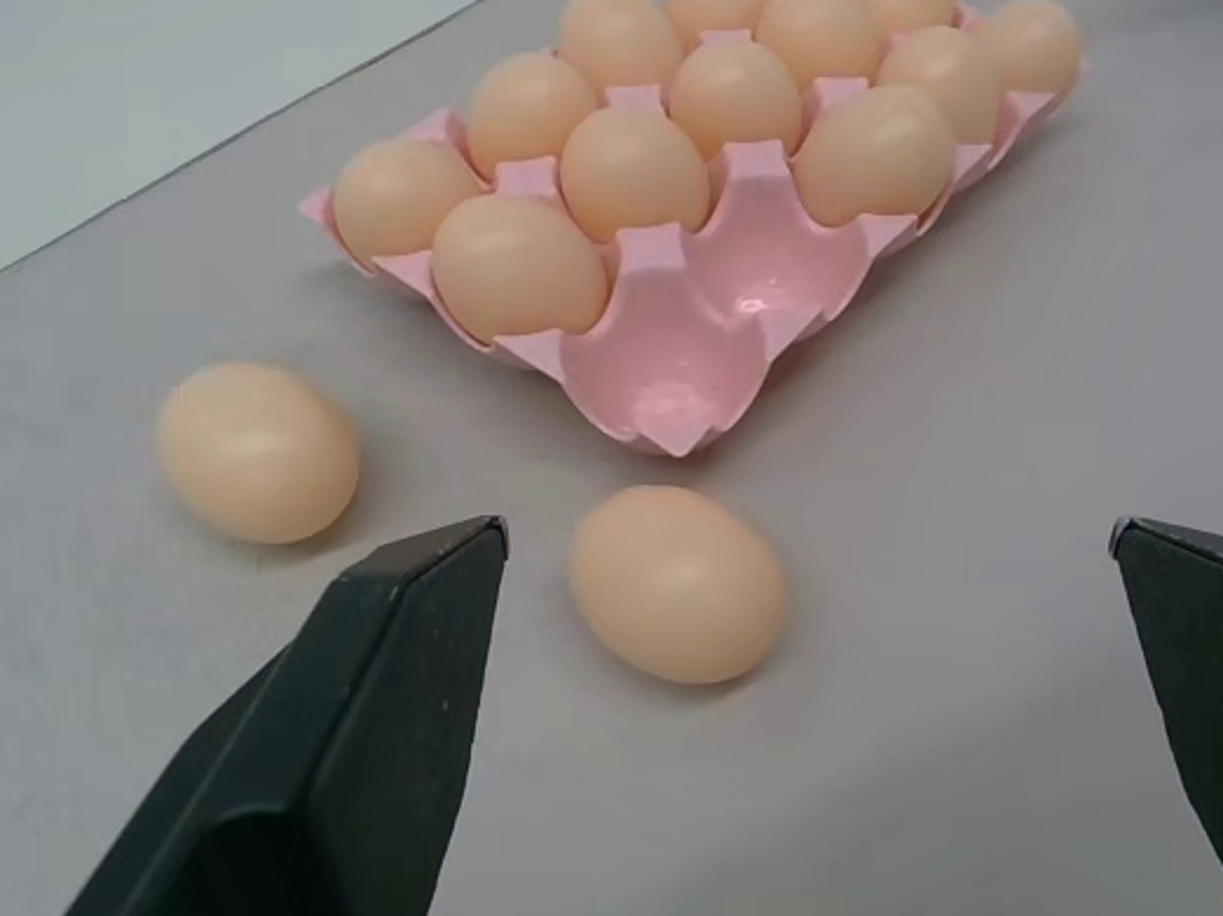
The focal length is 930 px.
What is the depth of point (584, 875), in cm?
17.4
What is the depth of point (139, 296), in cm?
26.1
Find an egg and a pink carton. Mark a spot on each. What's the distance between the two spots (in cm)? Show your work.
Egg: at (680, 586), depth: about 18.2 cm
Pink carton: at (711, 301), depth: about 24.0 cm
Gap in the image plane: about 6.9 cm
Depth gap = 24.0 - 18.2 = 5.8 cm
Distance = sqrt(gap in the image plane^2 + depth gap^2) = sqrt(6.9^2 + 5.8^2) = 9.0 cm
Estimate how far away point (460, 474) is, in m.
0.230
